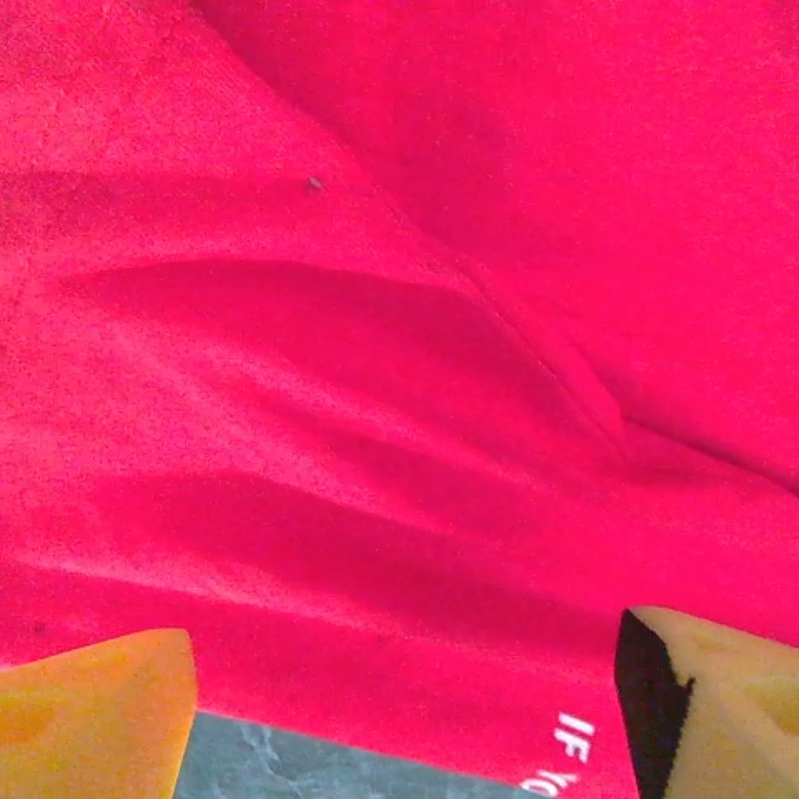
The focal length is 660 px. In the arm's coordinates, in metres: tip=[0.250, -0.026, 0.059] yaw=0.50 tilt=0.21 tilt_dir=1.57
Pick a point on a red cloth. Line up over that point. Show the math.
Red cloth: pixel (372, 342)
Where the gripper would land: (383, 516)
Error right in the picture ≈ -0.001 m
Error up in the picture ≈ 0.037 m
Picture right, in the arm's axes = (cos(yaw), sin(yaw)) = (cos(0.50), sin(0.50)) = (0.878, 0.479)
Picture up, in the arm's axes = (-sin(yaw), cos(yaw)) = (-0.479, 0.878)
Move = error right × picture right + error up × picture up = -0.001 × (0.878, 0.479) + 0.037 × (-0.479, 0.878) = (-0.019, 0.032) m
Goal = tip + move = (0.250, -0.026) + (-0.019, 0.032) = (0.231, 0.006) m
Distance to move = √((-0.019)² + 0.032²) = 0.037 m
Lined up already (within 0.02 m)? 0.037 ≥ 0.02, so no
